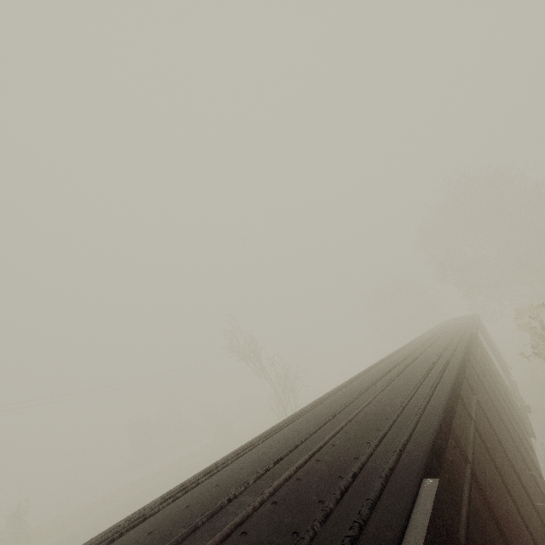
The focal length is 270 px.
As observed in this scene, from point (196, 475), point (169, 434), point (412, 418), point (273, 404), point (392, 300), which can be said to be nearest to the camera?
point (412, 418)

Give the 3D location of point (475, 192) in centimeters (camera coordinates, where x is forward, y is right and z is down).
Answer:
(2725, 2031, -796)

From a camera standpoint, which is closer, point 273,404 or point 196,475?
point 196,475

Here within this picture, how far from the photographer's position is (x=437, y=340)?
9.60m

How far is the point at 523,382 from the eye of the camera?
1814cm

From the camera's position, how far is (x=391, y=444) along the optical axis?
2645 mm

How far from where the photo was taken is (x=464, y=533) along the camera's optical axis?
2.17 metres

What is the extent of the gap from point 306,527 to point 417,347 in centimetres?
808

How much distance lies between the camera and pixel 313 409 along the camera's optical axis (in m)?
4.77

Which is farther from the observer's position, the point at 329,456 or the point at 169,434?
the point at 169,434

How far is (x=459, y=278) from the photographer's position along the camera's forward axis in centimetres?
2902

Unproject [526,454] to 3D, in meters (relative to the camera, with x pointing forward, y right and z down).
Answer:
(6.76, 6.31, 4.51)

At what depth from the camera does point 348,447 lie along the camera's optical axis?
2725 mm

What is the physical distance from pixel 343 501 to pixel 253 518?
651 millimetres

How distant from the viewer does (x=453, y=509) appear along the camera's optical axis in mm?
2309

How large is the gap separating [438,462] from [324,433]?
1.22m

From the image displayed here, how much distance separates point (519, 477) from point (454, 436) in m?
3.14

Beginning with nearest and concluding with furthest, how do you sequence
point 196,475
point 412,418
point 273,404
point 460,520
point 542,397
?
1. point 460,520
2. point 412,418
3. point 196,475
4. point 542,397
5. point 273,404

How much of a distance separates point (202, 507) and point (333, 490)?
1101 millimetres

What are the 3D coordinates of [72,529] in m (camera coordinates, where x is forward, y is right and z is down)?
(21.94, -16.08, 20.67)

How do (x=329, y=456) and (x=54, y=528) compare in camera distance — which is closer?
(x=329, y=456)

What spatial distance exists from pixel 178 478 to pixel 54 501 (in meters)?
27.3
